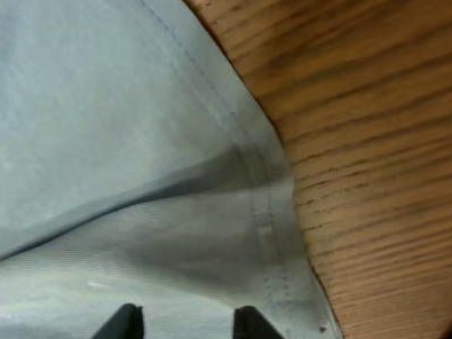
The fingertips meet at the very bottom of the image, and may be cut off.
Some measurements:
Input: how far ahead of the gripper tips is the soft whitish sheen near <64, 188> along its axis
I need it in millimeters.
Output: 69 mm
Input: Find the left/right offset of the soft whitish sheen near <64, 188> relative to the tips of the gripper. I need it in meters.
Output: 0.051 m left
